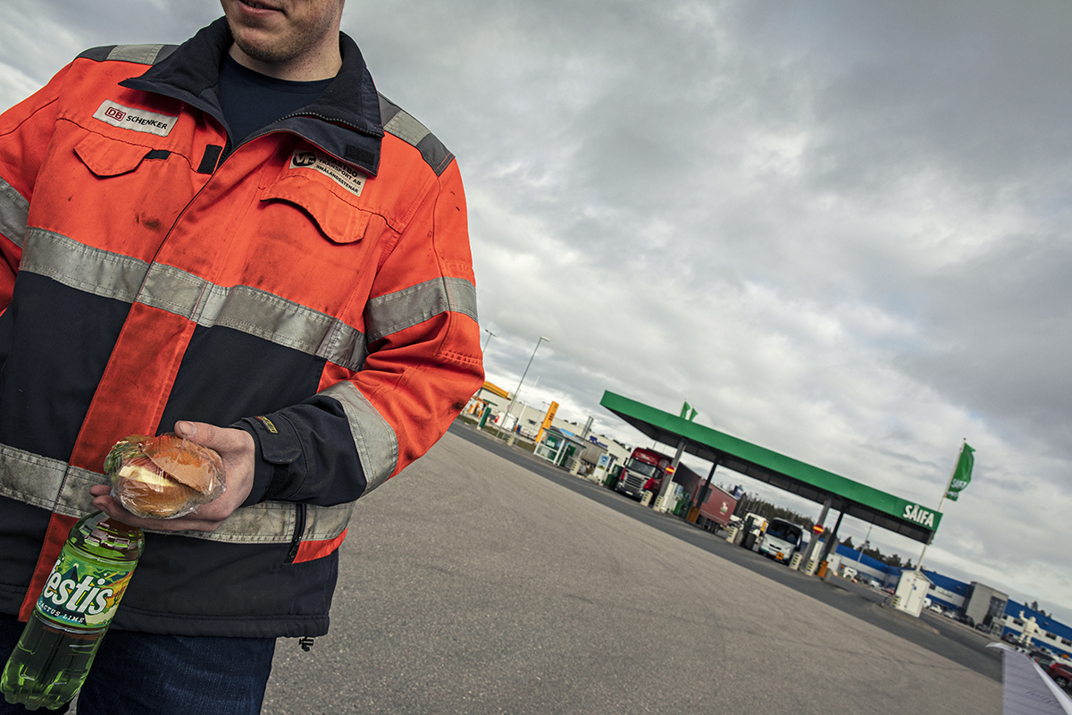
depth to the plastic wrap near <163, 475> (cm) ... 67.2
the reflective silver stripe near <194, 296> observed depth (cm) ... 78.8
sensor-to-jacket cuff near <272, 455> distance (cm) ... 72.5
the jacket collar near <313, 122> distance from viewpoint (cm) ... 86.0
